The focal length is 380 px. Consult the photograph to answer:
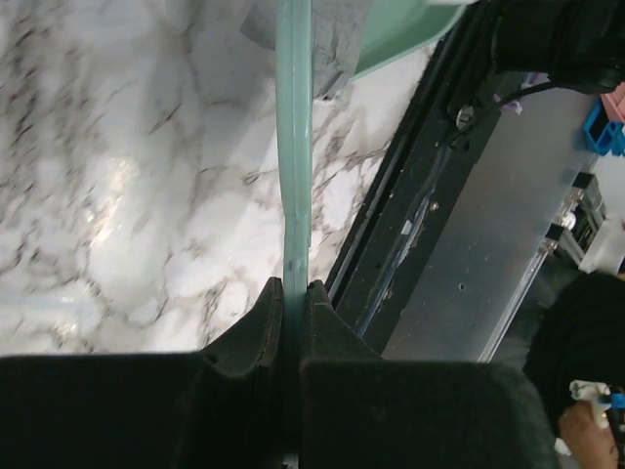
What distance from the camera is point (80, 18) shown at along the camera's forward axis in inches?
6.88

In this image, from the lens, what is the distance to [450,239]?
19.23 inches

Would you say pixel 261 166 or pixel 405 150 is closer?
pixel 261 166

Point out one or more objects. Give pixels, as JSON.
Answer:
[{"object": "grey paper scrap", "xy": [329, 39]}]

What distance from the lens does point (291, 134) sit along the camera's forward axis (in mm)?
109

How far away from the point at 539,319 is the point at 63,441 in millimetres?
1054

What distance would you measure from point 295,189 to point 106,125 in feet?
0.446

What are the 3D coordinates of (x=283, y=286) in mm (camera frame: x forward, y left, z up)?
(122, 10, -15)

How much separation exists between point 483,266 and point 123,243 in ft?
1.732

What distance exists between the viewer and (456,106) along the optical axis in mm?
381

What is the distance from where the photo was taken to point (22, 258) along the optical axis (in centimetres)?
19.6

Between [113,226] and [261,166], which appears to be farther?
[261,166]

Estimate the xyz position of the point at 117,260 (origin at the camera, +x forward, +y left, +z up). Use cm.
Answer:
(22.8, 11.8, -1.3)

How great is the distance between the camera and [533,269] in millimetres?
764

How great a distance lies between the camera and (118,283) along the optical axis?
23.4 centimetres

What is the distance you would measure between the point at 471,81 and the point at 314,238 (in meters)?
0.226

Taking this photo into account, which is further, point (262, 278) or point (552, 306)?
point (552, 306)

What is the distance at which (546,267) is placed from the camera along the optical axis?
81.8 centimetres
